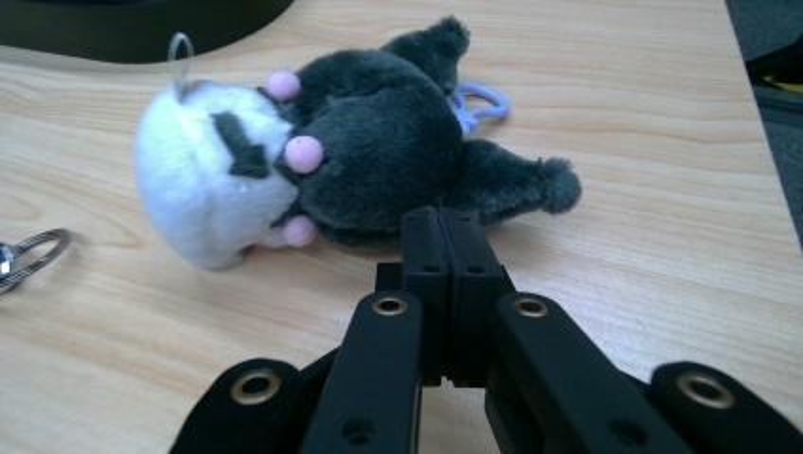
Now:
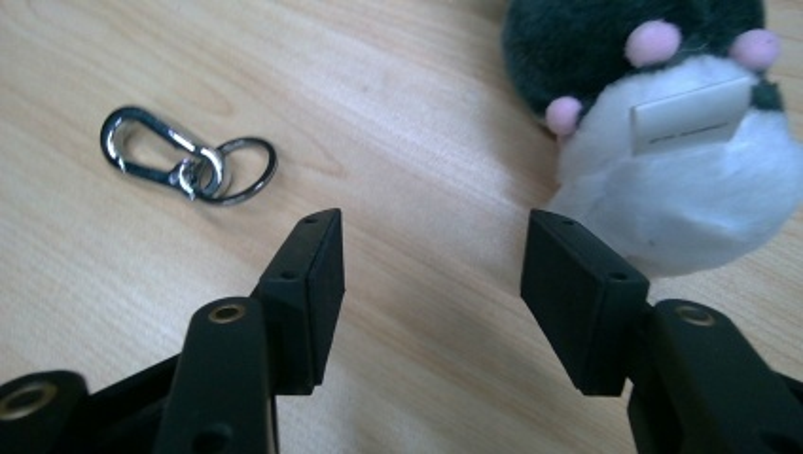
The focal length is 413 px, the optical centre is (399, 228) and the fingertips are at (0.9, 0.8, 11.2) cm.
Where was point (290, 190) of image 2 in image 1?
[86, 267]
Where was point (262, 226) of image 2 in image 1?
[52, 304]
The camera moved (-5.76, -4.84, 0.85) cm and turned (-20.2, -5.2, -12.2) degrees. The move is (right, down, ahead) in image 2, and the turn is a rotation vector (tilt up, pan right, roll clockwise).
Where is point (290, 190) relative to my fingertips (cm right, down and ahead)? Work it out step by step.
In image 1: (86, 267)
Lens distortion: small
Without the rotation = (86, 267) rotated by (20.2, 5.2, 12.2) degrees = (140, 58)
Parallax in x = 140 - 290 = -150 px
Pixels from centre = 140 - 399 = -259 px
Depth = (focal length * move right - pixels from centre * move ahead) / parallax = (413 * (-5.76) - (-259) * 0.85) / (-150) = (-2378.88 - (-220.15)) / (-150) = -2158.73 / (-150) = 14.4 cm
Right of the camera = (x - centre x) * depth / focal length = (290 - 399) * 14.4 / 413 = -3.8 cm
Down from the camera = (y - centre y) * depth / focal length = (190 - 228) * 14.4 / 413 = -1.3 cm
Offset = (right, down, depth) - fingertips = (-3.8, -1.3, 14.4) - (0.9, 0.8, 11.2) = (-4.7, -2.1, 3.2) cm
Between the fingers? no
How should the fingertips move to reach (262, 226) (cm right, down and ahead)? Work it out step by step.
In image 1: (52, 304)
Lens distortion: small
Without the rotation = (52, 304) rotated by (20.2, 5.2, 12.2) degrees = (111, 89)
Parallax in x = 111 - 262 = -151 px
Pixels from centre = 111 - 399 = -288 px
Depth = (focal length * move right - pixels from centre * move ahead) / parallax = (413 * (-5.76) - (-288) * 0.85) / (-151) = (-2378.88 - (-244.8)) / (-151) = -2134.08 / (-151) = 14.1 cm
Right of the camera = (x - centre x) * depth / focal length = (262 - 399) * 14.1 / 413 = -4.7 cm
Down from the camera = (y - centre y) * depth / focal length = (226 - 228) * 14.1 / 413 = -0.1 cm
Offset = (right, down, depth) - fingertips = (-4.7, -0.1, 14.1) - (0.9, 0.8, 11.2) = (-5.6, -0.9, 2.9) cm
Between the fingers? no
